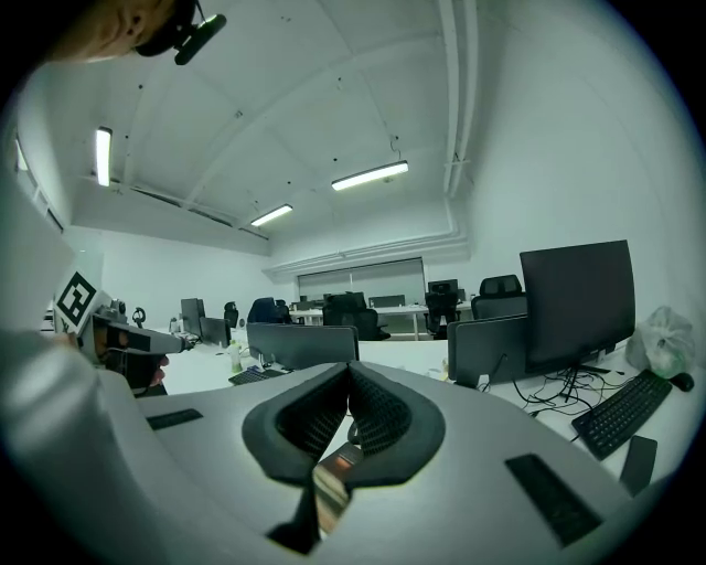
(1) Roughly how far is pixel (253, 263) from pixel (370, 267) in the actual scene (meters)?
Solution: 3.3 m
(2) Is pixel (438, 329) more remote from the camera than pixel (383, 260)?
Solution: nope
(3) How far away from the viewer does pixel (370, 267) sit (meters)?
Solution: 4.0 m
